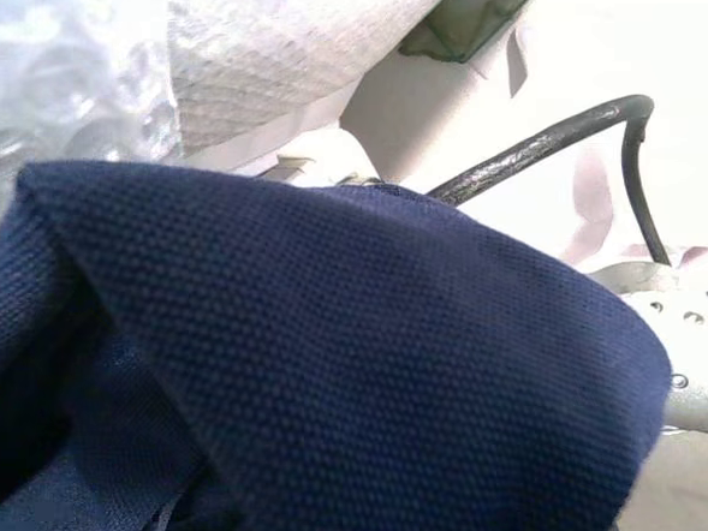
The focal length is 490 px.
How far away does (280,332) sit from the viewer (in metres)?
0.058

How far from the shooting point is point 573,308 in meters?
0.071

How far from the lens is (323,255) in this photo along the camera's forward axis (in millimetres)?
62

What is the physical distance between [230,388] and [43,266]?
0.087 feet

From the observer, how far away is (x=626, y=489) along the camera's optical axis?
0.060m

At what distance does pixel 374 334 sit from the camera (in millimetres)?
60

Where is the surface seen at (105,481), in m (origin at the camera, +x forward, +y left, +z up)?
(0.083, 0.043, -0.037)

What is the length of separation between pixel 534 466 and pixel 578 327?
0.021m

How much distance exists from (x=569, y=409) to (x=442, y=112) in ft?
1.323

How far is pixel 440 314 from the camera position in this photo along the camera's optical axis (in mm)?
63

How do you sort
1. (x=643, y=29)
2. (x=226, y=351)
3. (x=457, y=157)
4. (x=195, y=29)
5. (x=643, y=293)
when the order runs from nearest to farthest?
1. (x=226, y=351)
2. (x=195, y=29)
3. (x=643, y=293)
4. (x=643, y=29)
5. (x=457, y=157)

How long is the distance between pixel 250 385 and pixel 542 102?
37.8 centimetres

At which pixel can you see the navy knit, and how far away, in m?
[319,368], 0.058 m

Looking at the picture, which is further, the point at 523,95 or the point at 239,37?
the point at 523,95

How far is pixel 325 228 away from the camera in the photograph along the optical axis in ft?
0.207

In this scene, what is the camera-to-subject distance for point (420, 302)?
6.3 centimetres

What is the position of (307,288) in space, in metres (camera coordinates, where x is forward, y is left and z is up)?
(0.060, 0.006, -0.003)

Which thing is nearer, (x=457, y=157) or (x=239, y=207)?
(x=239, y=207)
